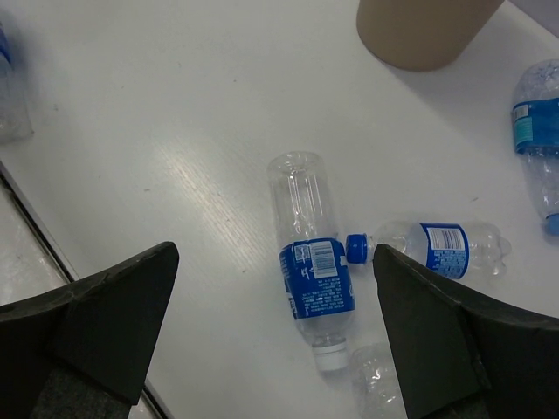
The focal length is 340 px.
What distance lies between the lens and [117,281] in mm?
99

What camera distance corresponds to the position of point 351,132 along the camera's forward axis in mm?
426

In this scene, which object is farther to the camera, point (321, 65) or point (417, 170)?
point (321, 65)

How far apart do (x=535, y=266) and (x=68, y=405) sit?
1.474ft

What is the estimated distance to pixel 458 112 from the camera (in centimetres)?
44.3

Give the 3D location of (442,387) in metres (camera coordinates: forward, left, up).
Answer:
(0.082, -0.038, -0.044)

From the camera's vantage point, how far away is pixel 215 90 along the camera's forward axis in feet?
1.43

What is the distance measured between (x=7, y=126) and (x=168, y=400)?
36.9 cm

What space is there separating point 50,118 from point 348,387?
458mm

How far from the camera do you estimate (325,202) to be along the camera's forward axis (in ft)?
1.28

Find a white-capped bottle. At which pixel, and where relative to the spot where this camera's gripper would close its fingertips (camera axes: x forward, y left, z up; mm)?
(314, 279), offset (157, -30, -46)

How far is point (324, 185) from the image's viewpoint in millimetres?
399

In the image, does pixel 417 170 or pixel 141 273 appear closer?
pixel 141 273

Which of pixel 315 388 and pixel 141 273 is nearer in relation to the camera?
pixel 141 273

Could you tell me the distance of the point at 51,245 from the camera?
14.39 inches

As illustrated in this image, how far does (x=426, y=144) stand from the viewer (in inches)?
16.74

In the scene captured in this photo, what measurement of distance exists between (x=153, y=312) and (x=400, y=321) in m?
0.09

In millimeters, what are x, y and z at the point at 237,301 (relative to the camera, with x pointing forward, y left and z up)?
(356, 52, -98)
